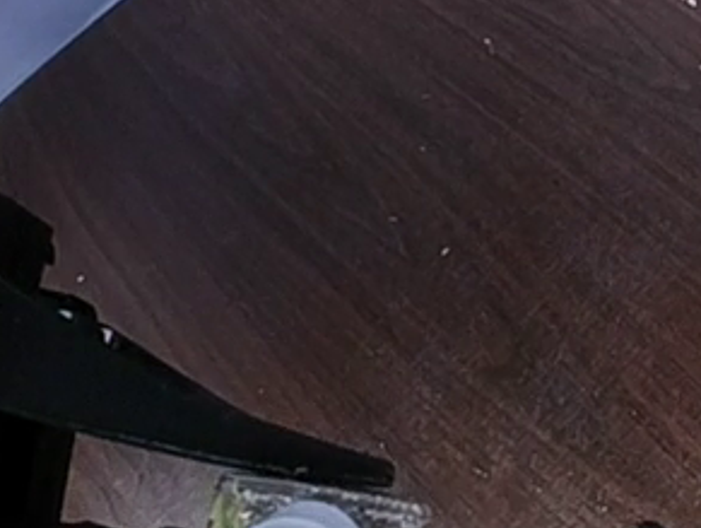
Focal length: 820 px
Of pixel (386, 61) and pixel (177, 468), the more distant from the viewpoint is pixel (386, 61).
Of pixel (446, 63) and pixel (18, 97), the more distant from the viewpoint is pixel (18, 97).
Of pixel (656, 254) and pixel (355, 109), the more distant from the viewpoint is pixel (355, 109).
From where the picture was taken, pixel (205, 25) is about 60.0 centimeters away.
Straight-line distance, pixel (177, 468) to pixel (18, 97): 34.7 centimeters.
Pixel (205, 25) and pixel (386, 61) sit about 15.6 centimeters from each other.
